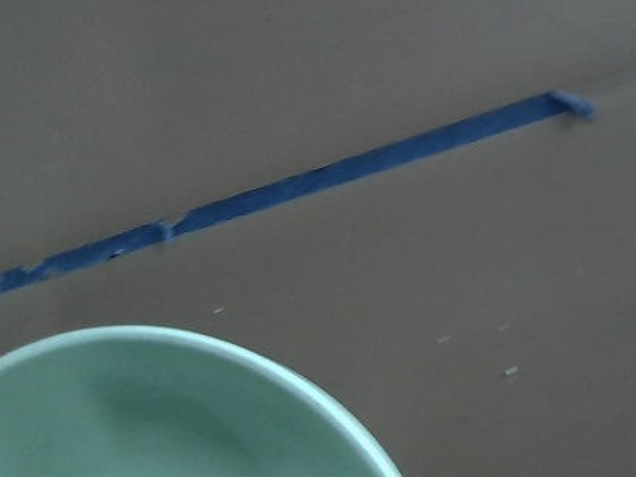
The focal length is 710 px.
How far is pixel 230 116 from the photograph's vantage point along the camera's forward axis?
1.050 feet

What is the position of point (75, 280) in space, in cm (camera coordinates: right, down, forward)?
(-11.4, 2.0, 34.5)

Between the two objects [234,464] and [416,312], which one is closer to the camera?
[234,464]

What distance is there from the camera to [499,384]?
10.96 inches

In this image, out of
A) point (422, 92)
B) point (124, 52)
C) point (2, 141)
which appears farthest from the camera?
point (2, 141)

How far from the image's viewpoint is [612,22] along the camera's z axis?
267 mm

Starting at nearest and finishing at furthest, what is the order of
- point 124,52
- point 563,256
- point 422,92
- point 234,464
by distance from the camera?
point 234,464 → point 563,256 → point 422,92 → point 124,52

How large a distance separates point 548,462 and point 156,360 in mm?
164

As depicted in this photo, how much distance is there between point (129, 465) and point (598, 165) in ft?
0.648

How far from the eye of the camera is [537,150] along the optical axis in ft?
0.903

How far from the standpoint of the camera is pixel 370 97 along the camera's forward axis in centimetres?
29.9

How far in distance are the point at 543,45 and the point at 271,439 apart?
18.4 cm

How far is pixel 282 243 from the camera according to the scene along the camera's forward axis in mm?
311

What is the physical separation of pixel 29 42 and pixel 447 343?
0.804 feet

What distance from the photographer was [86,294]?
34.3cm

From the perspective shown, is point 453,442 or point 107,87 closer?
point 453,442

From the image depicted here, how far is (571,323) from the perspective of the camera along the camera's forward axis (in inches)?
10.62

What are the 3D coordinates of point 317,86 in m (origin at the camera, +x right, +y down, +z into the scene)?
(0.000, -0.065, 0.307)

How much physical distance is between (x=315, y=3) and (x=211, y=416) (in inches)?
7.34

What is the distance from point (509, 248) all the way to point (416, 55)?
8.9cm

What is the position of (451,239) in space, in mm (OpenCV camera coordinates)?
(55, 0, 286)

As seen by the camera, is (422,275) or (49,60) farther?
(49,60)

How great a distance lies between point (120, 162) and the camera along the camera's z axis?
13.31 inches
